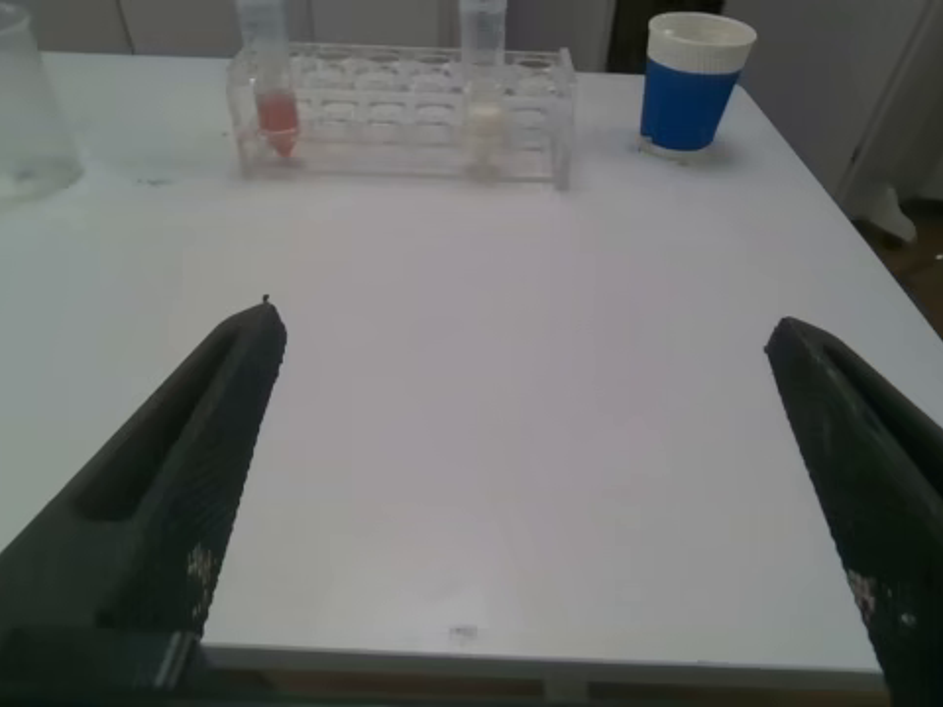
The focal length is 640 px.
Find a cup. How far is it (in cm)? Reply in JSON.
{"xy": [698, 42], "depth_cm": 44.1}
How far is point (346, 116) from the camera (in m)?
0.47
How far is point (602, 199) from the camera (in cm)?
45.6
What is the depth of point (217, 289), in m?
0.37
